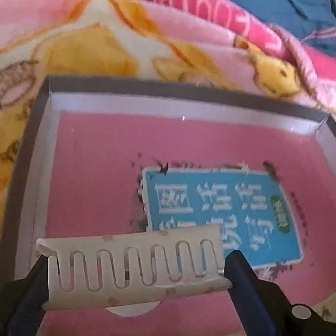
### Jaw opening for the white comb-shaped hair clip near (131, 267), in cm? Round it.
3

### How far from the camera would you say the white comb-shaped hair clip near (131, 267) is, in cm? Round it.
10

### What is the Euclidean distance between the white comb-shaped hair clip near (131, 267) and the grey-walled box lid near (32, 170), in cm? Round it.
11

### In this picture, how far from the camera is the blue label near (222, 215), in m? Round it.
0.19

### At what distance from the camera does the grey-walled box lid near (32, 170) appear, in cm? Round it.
17

